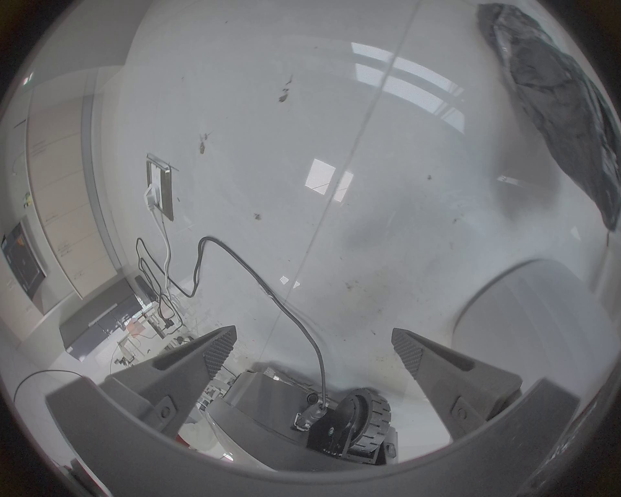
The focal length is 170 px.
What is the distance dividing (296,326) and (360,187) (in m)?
0.237

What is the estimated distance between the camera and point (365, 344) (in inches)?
8.76

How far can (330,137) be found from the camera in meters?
0.125

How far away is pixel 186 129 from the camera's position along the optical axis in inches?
6.81

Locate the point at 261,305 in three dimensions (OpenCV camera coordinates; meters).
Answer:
(-0.086, 0.099, 0.278)

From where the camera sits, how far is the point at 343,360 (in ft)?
0.869

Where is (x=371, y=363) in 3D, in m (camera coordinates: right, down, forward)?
(0.104, 0.194, 0.240)

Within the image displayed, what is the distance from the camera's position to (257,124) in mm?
141

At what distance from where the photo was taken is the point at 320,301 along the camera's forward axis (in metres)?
0.216

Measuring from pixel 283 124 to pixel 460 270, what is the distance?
0.715 feet

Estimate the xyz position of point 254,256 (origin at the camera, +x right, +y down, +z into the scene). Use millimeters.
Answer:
(-79, 11, 227)

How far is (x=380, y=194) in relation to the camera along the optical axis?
13.1 centimetres

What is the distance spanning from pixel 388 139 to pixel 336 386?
476 mm

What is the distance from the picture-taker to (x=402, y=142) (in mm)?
106

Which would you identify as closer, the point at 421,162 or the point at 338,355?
the point at 421,162

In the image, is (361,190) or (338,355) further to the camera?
(338,355)

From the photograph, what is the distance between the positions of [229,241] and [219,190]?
7.6 cm

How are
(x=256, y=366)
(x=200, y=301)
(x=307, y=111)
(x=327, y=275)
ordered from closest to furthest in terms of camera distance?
(x=307, y=111)
(x=327, y=275)
(x=200, y=301)
(x=256, y=366)

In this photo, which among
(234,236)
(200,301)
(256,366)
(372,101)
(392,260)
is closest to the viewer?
(372,101)

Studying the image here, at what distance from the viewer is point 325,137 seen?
0.126 meters

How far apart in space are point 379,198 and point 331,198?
43 millimetres
